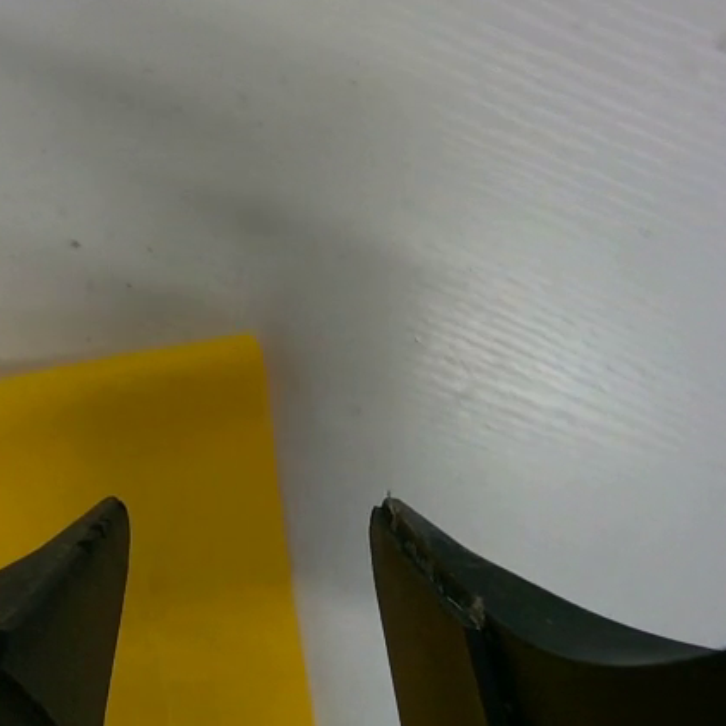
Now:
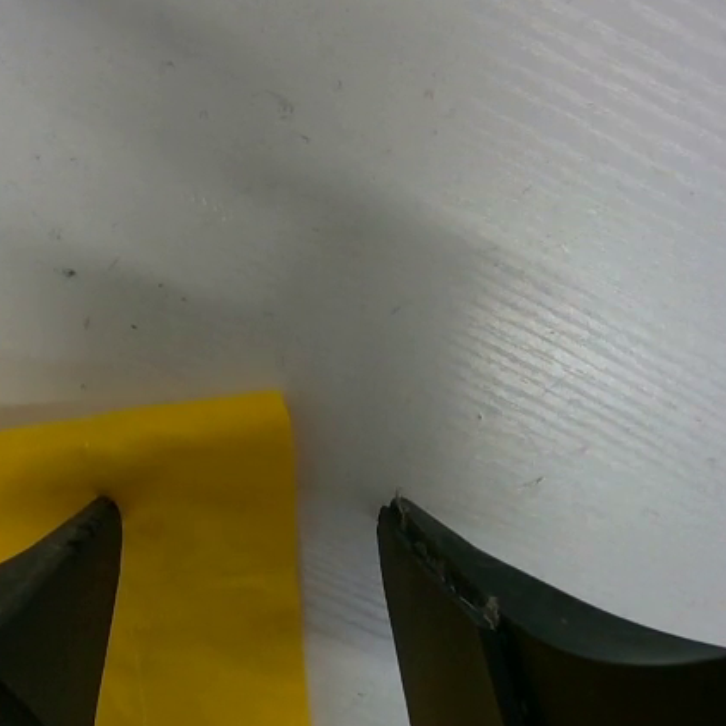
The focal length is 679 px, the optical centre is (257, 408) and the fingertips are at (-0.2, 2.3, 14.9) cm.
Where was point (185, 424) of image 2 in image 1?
[176, 364]
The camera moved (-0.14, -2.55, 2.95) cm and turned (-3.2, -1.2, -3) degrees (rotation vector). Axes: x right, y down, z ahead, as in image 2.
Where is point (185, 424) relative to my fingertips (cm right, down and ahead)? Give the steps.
In image 1: (176, 364)
Lens distortion: small
Corrected for the turn = (176, 364) rotated by (3.2, 1.2, 3) degrees = (193, 322)
Shift in y = 322 - 424 = -102 px
Pixels from centre = 322 - 408 = -86 px
Depth = (focal length · move down - pixels from centre · move ahead) / shift = (679 · (-2.55) - (-86) · 2.95) / (-102) = (-1731.45 - (-253.7)) / (-102) = -1477.75 / (-102) = 14.5 cm
Right of the camera = (x - centre x) · depth / focal length = (185 - 257) · 14.5 / 679 = -1.5 cm
Down from the camera = (y - centre y) · depth / focal length = (424 - 408) · 14.5 / 679 = 0.3 cm
From the fingertips = (right, down, depth) - fingertips = (-1.5, 0.3, 14.5) - (-0.2, 2.3, 14.9) = (-1.3, -2.0, -0.4) cm
Between the fingers? maybe
